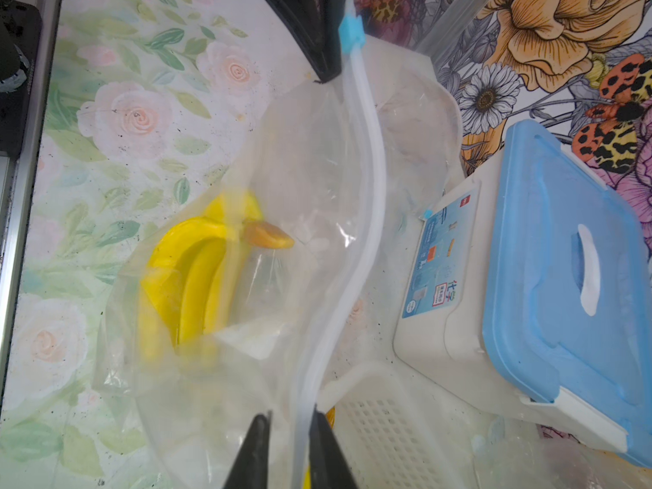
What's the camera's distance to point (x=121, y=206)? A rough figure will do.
31 cm
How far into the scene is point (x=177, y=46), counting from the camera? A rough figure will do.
42 cm
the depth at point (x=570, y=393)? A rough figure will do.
29 cm
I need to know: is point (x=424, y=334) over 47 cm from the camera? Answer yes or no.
no
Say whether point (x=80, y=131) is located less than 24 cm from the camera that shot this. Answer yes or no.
no
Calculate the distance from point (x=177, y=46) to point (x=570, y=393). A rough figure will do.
61 cm
